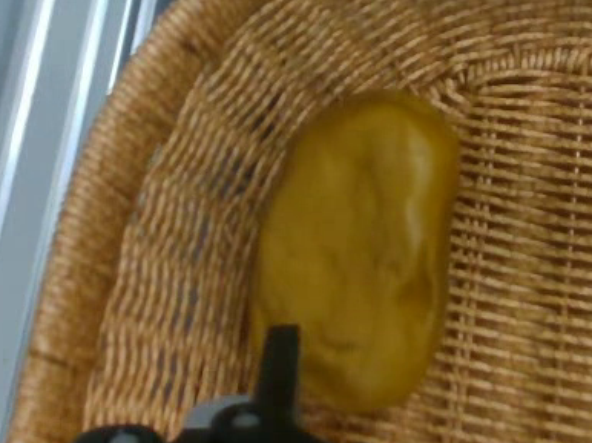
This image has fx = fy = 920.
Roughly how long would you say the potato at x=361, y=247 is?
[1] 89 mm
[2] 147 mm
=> [1]
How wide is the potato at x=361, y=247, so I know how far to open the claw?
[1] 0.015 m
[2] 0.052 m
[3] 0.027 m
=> [2]
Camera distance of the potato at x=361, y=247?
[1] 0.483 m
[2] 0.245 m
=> [2]
